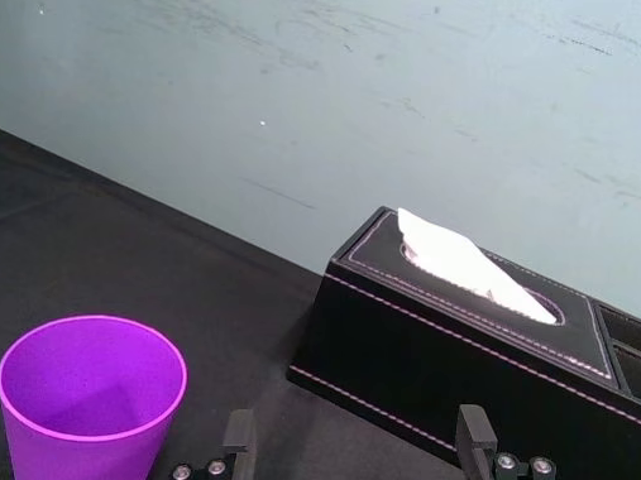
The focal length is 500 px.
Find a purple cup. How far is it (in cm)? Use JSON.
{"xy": [90, 387], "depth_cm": 21.8}
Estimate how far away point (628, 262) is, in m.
0.62
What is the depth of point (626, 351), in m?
0.31
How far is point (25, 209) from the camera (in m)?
0.41
